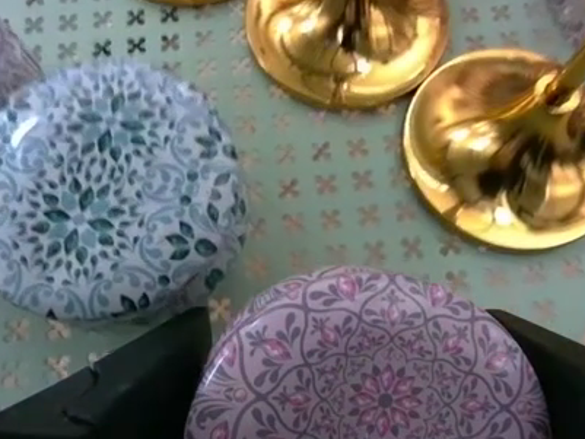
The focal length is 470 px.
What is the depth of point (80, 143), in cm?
9.3
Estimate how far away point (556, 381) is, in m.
0.079
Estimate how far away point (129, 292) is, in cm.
9.0
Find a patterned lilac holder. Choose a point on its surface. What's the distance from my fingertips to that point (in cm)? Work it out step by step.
Where the fingertips would meet: at (348, 329), depth ≈ 11.0 cm
Patterned lilac holder: at (369, 403), depth ≈ 7.2 cm
Forward = object depth - fingertip depth = 7.2 - 11.0 = -3.8 cm
Right of the fingertips ≈ 0.0 cm
Down from the fingertips ≈ 0.5 cm
Distance = √(forward² + right² + down²) = √((-3.8)² + 0.0² + 0.5²) = 3.8 cm
